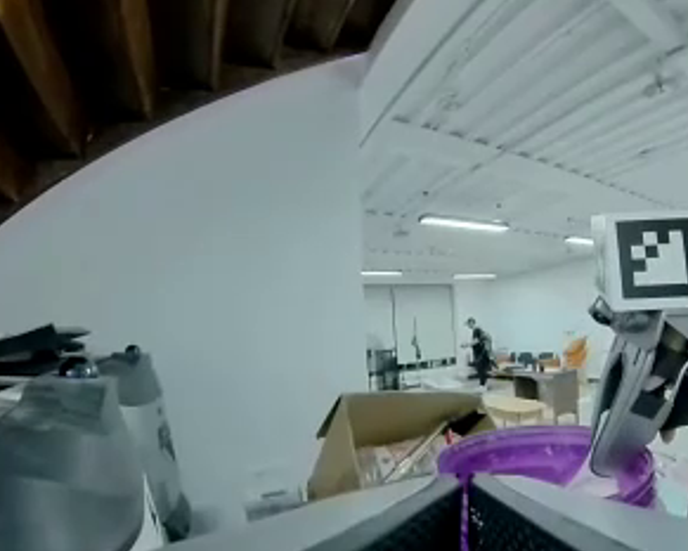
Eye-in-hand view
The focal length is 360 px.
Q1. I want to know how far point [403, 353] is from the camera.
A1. Approximately 458.5cm

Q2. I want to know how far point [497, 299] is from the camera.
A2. Approximately 448.6cm

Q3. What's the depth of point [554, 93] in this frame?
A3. Approximately 193.5cm

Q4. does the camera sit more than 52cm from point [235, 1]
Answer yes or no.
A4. Yes

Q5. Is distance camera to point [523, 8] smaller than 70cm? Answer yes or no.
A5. No

